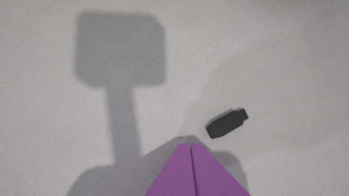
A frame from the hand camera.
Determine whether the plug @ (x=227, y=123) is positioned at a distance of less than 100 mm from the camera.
No
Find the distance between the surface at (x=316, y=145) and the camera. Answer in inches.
6.0 in
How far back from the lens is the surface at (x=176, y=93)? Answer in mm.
132 mm
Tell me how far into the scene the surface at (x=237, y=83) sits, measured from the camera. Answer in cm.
14.6 cm
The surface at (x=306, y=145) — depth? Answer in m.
0.151 m
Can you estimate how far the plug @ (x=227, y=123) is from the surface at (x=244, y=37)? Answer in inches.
2.9 in
